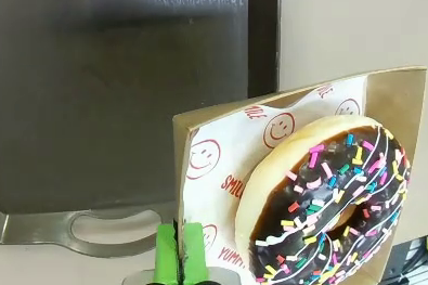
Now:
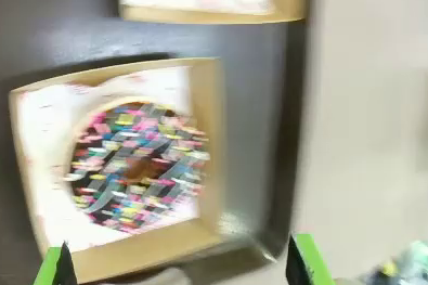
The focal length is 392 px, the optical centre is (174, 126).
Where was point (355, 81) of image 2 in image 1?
[358, 38]
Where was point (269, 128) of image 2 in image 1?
[243, 82]
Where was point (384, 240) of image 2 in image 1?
[403, 216]
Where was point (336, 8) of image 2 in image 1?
out of view
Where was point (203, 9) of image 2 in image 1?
out of view
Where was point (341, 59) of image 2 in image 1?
[338, 12]
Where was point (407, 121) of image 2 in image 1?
out of view
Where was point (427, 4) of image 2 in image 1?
out of view
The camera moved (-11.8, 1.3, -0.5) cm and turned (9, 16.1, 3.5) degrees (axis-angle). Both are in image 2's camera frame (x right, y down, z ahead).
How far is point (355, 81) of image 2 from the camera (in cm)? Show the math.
In image 1: (358, 38)
Lens distortion: too large to triangulate
Estimated depth ≈ 36.7 cm
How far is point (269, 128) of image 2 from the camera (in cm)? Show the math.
In image 1: (243, 82)
Lens distortion: small
With the camera's turn undone = (243, 82) rotated by (-9, -16.1, -3.5) degrees = (131, 144)
Shift in x = 131 - 269 = -138 px
Pixels from centre = 131 - 174 = -43 px
Depth = (focal length × move right - pixels from centre × move ahead) / shift = (392 × (-11.8) - (-43) × (-0.5)) / (-138) = (-4625.6 - 21.5) / (-138) = -4647.1 / (-138) = 33.7 cm
